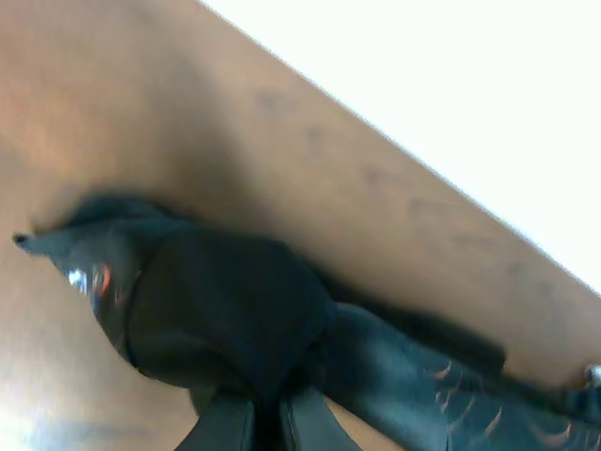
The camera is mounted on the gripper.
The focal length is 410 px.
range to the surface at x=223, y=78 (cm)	56.4
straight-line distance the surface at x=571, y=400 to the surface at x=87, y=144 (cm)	83.4
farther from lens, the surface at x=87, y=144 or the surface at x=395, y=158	surface at x=395, y=158
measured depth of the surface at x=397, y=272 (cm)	62.3
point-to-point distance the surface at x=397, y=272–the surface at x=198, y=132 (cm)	35.2
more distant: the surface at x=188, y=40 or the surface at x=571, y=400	surface at x=571, y=400
